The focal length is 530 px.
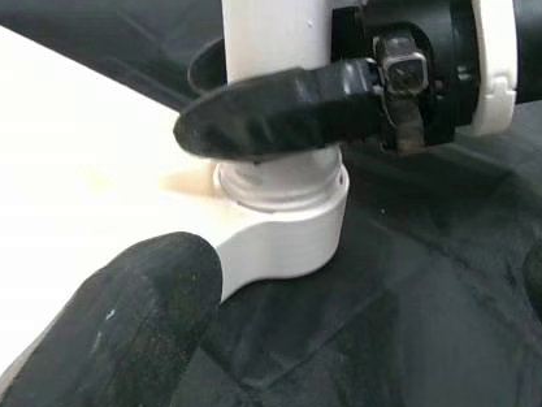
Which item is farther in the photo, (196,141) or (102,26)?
(102,26)

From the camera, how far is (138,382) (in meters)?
0.07

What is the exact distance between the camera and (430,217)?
0.779ft

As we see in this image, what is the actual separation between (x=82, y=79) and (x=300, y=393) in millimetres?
192

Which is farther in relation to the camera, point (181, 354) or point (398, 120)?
point (398, 120)

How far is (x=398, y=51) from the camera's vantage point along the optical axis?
0.15 metres

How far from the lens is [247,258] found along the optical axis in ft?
0.64

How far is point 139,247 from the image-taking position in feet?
0.29

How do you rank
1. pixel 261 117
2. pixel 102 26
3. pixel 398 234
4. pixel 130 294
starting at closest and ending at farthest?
pixel 130 294 → pixel 261 117 → pixel 398 234 → pixel 102 26

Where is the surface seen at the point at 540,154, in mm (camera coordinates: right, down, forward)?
(145, -27, 270)

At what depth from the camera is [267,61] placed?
0.17 meters

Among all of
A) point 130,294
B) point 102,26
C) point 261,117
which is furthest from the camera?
point 102,26

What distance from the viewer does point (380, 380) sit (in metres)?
0.17

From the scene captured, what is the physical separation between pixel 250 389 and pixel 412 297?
0.07m

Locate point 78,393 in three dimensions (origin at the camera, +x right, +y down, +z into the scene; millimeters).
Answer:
(-21, 21, 59)

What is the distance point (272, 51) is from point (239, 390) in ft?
0.36

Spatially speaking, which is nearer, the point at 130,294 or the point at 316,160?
the point at 130,294

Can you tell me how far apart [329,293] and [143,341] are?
0.14 m

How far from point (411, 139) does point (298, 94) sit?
0.04 m

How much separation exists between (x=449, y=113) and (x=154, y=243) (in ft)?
0.36

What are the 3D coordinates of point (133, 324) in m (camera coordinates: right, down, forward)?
(-0.018, 0.016, 0.070)

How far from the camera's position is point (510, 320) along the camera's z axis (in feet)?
0.62

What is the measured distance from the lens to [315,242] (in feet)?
0.66
